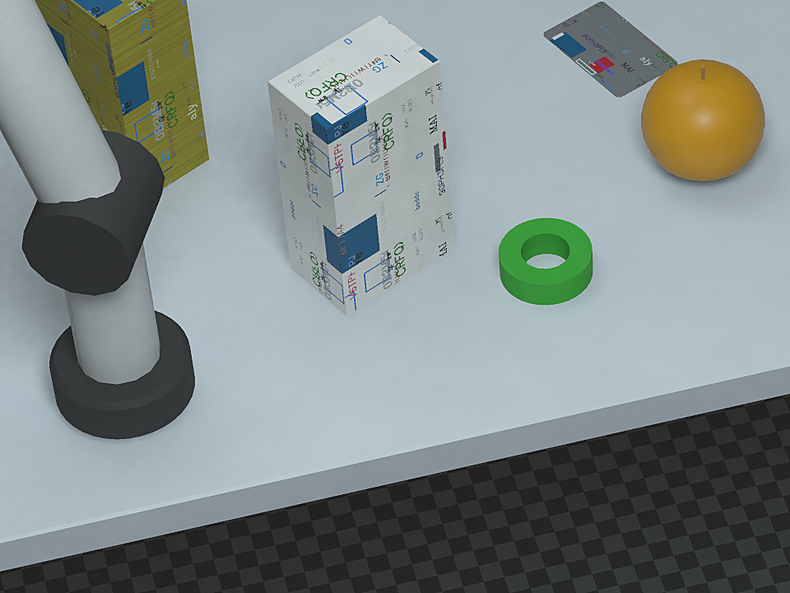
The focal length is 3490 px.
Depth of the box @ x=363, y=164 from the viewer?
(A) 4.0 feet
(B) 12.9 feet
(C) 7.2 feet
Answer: C
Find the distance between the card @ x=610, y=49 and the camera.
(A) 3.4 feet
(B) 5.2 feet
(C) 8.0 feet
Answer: C
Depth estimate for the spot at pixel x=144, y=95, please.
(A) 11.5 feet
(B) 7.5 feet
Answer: B
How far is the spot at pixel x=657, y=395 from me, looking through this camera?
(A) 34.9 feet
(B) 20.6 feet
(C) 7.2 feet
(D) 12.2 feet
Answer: C
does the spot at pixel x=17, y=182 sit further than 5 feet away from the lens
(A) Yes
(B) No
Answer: A
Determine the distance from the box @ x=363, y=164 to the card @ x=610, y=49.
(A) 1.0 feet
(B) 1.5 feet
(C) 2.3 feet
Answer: A
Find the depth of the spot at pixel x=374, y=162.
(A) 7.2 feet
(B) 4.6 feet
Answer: A
